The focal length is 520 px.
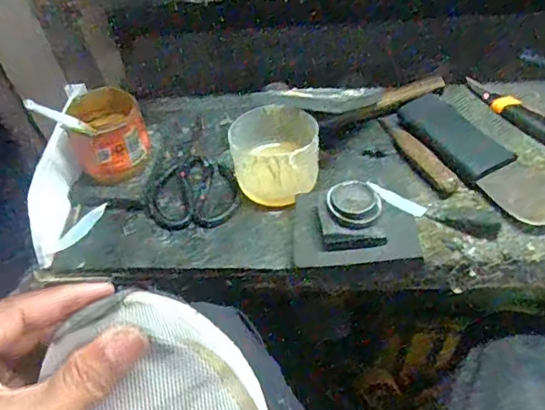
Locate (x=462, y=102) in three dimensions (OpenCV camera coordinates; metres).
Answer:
(0.226, -0.122, 0.621)

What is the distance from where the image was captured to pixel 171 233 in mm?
552

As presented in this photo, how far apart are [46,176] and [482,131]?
481mm

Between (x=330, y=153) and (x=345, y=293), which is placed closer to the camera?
(x=345, y=293)

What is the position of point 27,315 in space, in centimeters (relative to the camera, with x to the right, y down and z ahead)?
(-11.4, 5.1, 24.1)

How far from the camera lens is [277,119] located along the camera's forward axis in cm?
56.2

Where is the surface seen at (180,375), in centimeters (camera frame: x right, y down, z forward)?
(-4.4, 8.1, 24.9)

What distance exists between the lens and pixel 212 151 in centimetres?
62.5

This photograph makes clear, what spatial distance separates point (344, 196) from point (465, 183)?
14.8cm

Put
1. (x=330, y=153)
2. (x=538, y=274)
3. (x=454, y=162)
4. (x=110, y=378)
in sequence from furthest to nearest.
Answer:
(x=330, y=153) → (x=454, y=162) → (x=538, y=274) → (x=110, y=378)

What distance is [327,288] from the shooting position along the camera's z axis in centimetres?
52.5

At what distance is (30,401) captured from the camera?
0.723 ft

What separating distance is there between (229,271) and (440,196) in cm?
23.7

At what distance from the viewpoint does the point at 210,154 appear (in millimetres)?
623

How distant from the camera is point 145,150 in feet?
1.946

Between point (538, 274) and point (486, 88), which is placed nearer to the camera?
point (538, 274)

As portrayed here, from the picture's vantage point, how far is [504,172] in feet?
1.769

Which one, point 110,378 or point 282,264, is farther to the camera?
point 282,264

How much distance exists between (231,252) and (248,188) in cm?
7.3

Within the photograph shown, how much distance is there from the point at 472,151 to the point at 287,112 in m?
0.204

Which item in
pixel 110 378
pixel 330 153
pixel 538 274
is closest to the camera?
pixel 110 378

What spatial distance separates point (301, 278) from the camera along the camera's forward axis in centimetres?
52.1

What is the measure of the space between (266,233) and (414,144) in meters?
0.197
